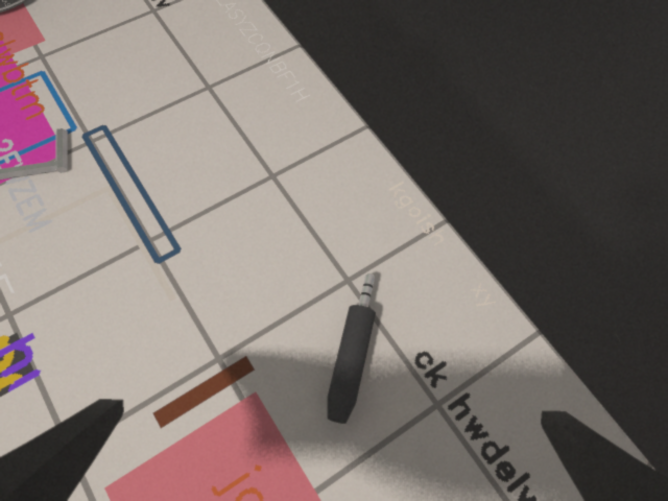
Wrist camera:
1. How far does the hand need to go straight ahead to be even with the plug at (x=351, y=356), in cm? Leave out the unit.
4.4
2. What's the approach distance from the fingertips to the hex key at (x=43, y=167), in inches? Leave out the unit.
3.5
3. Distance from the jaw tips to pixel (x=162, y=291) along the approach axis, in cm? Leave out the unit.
6.4
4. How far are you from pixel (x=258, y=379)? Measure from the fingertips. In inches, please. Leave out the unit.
2.2
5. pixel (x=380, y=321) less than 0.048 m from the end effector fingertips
No.
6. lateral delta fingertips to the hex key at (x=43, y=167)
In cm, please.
11.4 to the left
